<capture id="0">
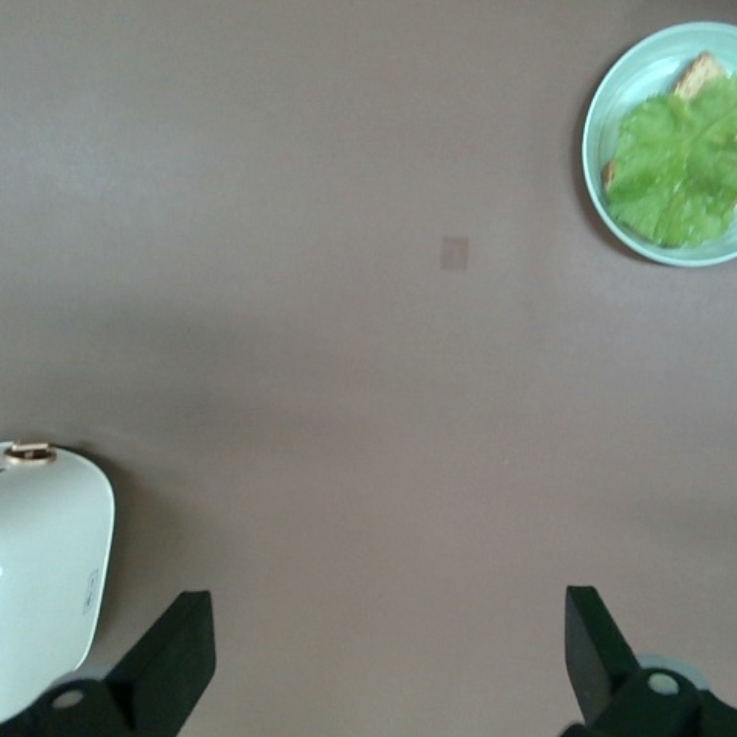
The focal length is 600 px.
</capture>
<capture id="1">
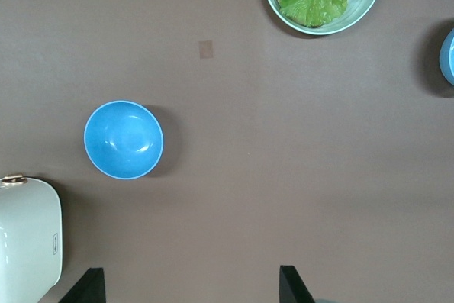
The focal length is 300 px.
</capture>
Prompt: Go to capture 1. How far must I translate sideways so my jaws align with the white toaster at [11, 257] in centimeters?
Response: left 29.1 centimetres

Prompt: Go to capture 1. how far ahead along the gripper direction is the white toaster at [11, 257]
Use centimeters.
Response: 26.6 centimetres

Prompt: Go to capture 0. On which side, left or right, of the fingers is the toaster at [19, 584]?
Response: left

